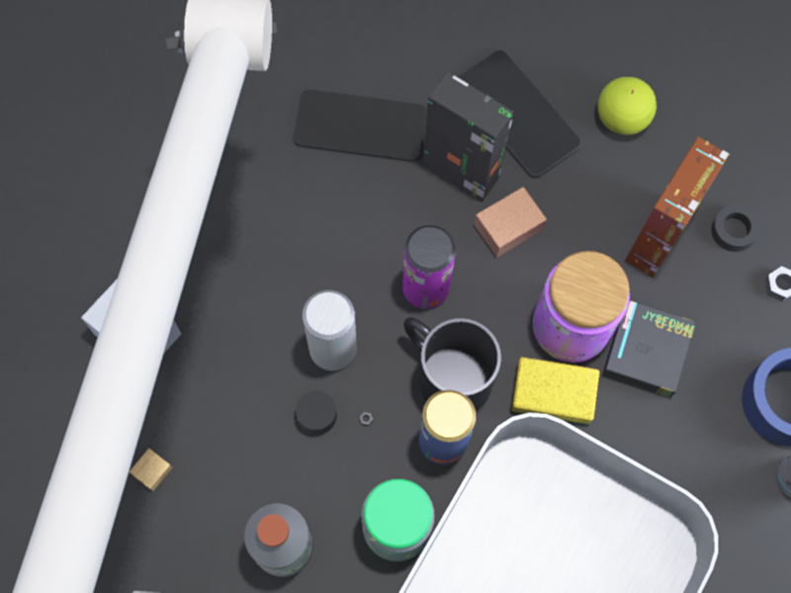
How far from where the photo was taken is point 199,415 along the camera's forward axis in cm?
138.2

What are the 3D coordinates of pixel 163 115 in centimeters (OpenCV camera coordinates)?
(-27.6, -21.6, 149.4)

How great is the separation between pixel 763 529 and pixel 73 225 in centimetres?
84.4

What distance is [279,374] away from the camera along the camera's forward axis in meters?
1.397

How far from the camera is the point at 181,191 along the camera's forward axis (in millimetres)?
886

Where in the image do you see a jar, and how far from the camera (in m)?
(397, 520), 1.241 m

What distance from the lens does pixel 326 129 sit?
58.31 inches

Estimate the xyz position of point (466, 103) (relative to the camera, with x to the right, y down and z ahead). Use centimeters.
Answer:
(7.4, -20.2, 130.7)

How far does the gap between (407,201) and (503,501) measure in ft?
1.199

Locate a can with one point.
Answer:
(446, 426)

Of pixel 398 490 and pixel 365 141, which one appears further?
pixel 365 141

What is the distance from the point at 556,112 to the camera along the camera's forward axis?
1.491 m

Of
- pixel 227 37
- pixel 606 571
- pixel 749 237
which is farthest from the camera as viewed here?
pixel 749 237

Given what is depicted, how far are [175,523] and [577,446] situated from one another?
17.32 inches

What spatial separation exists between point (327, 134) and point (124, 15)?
11.85 inches

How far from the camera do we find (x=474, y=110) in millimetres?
1305

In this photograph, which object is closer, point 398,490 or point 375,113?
point 398,490

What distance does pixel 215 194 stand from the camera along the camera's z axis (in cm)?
146.3

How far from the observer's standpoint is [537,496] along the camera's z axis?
1.355m
